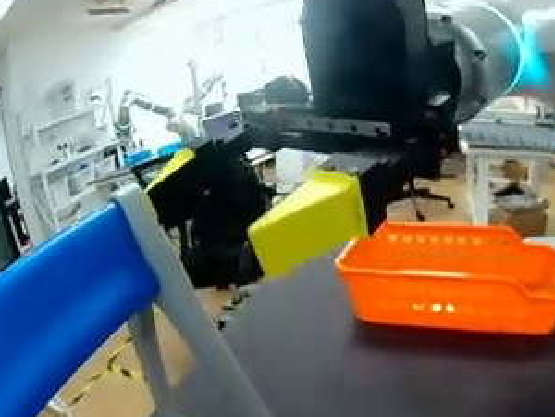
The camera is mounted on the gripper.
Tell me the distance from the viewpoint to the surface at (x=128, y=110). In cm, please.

257.7 cm

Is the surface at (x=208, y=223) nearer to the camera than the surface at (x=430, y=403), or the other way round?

The surface at (x=430, y=403)

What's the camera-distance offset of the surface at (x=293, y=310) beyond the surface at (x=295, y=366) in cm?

11.8 cm

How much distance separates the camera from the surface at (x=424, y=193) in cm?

295.7 cm

